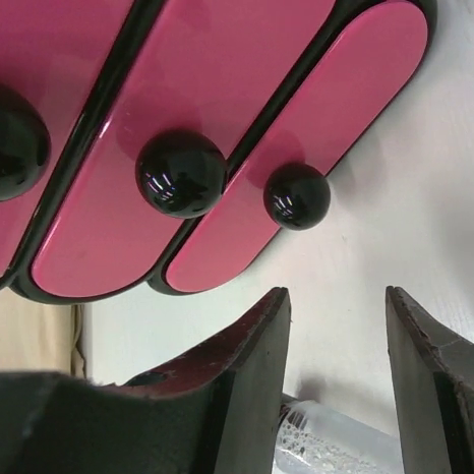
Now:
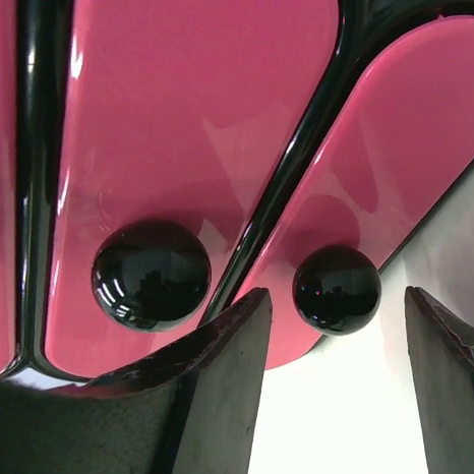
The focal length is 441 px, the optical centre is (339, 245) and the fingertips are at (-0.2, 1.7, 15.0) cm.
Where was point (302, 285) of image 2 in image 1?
[274, 190]
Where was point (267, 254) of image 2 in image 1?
[245, 168]
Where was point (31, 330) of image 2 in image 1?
[29, 242]
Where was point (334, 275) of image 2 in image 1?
[299, 184]
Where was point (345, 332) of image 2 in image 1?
[303, 227]
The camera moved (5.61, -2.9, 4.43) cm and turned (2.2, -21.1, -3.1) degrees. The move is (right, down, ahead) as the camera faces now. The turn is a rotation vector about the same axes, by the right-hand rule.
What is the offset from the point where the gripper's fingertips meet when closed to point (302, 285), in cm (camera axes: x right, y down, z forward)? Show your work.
In image 1: (274, 190)
Lens distortion: small
Without the rotation = (274, 190) rotated by (-2.2, 21.1, 3.1) degrees = (441, 208)
Parallax in x = 441 - 302 = 139 px
Pixels from centre = 441 - 339 = 102 px
Depth = (focal length * move right - pixels from centre * move ahead) / parallax = (441 * 5.61 - 102 * 4.43) / 139 = (2474.01 - 451.86) / 139 = 2022.15 / 139 = 14.5 cm
Right of the camera = (x - centre x) * depth / focal length = (302 - 339) * 14.5 / 441 = -1.2 cm
Down from the camera = (y - centre y) * depth / focal length = (285 - 245) * 14.5 / 441 = 1.3 cm
From the fingertips = (right, down, depth) - fingertips = (-1.2, 1.3, 14.5) - (-0.2, 1.7, 15.0) = (-1.0, -0.4, -0.5) cm
Between the fingers? yes
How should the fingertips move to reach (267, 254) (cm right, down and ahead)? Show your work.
In image 1: (245, 168)
Lens distortion: small
Without the rotation = (245, 168) rotated by (-2.2, 21.1, 3.1) degrees = (413, 186)
Parallax in x = 413 - 267 = 146 px
Pixels from centre = 413 - 339 = 74 px
Depth = (focal length * move right - pixels from centre * move ahead) / parallax = (441 * 5.61 - 74 * 4.43) / 146 = (2474.01 - 327.82) / 146 = 2146.19 / 146 = 14.7 cm
Right of the camera = (x - centre x) * depth / focal length = (267 - 339) * 14.7 / 441 = -2.4 cm
Down from the camera = (y - centre y) * depth / focal length = (254 - 245) * 14.7 / 441 = 0.3 cm
From the fingertips = (right, down, depth) - fingertips = (-2.4, 0.3, 14.7) - (-0.2, 1.7, 15.0) = (-2.2, -1.4, -0.3) cm
Between the fingers? maybe
